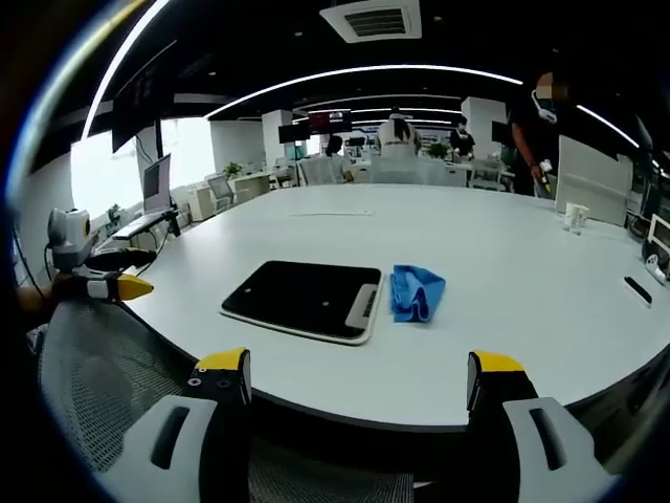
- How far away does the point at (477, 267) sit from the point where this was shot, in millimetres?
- roughly 344 mm
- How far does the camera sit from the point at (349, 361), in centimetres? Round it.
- roughly 21 cm
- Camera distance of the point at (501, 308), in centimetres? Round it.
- roughly 24 cm
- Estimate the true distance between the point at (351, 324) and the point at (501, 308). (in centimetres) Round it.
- roughly 21 cm
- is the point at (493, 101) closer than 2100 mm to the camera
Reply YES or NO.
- NO
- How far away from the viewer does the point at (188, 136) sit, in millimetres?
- roughly 3800 mm
